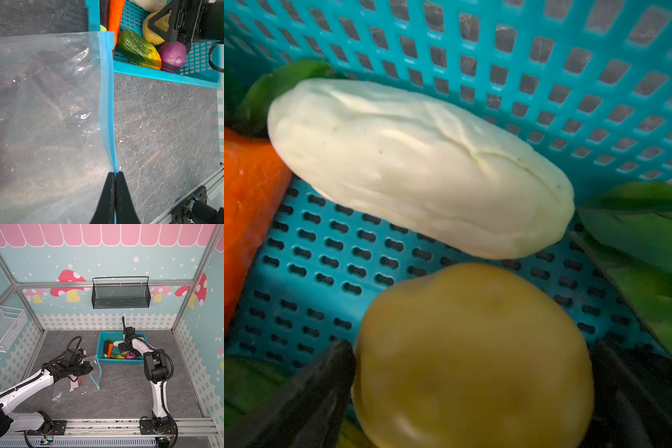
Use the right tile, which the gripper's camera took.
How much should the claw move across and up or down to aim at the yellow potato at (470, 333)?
0.000 m to the right, 0.017 m up

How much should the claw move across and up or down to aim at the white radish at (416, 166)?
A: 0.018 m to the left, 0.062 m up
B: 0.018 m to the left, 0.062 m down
A: 0.018 m to the left, 0.062 m up

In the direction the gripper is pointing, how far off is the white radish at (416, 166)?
0.022 m

